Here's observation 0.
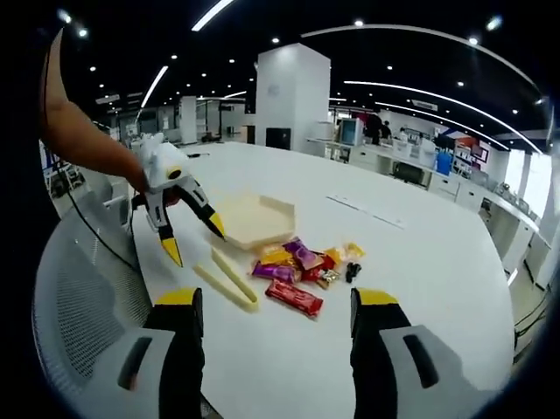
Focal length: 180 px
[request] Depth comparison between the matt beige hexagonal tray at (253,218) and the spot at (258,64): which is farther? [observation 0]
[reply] The spot at (258,64)
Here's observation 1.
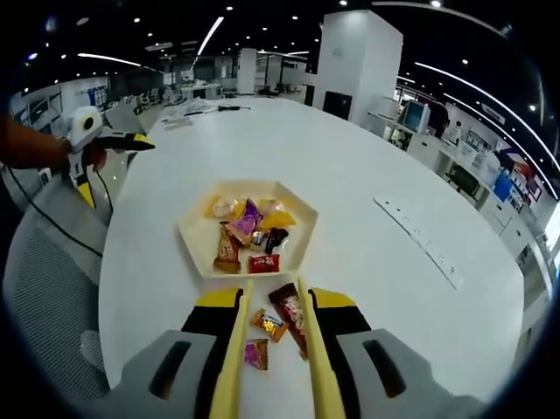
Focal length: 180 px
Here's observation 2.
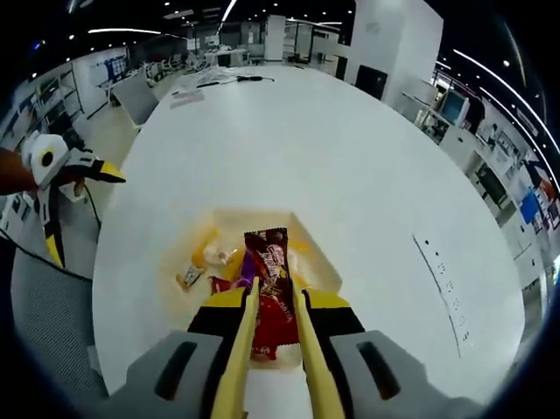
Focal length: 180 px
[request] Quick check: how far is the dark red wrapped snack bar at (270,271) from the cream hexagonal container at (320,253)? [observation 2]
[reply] 9.6 centimetres
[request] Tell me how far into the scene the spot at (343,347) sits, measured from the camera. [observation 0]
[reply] 18.0 centimetres
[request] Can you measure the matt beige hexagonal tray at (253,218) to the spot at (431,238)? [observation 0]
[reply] 51.7 centimetres
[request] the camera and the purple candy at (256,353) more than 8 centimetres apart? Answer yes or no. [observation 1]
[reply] Yes
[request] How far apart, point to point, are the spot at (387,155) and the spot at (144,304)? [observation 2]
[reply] 61.7 centimetres
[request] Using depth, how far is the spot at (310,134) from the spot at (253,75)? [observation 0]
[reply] 306.9 centimetres
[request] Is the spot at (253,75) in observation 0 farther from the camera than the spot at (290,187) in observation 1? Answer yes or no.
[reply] Yes
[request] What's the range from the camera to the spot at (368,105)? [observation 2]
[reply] 70.8 centimetres
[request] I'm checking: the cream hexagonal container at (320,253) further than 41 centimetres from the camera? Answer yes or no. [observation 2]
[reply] No
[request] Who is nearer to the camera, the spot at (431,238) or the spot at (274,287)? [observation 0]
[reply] The spot at (274,287)
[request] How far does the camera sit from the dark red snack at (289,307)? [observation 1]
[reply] 19.3 centimetres
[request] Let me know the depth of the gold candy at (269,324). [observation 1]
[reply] 17.8 centimetres
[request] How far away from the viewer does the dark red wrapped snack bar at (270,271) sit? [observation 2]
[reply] 13.9 centimetres
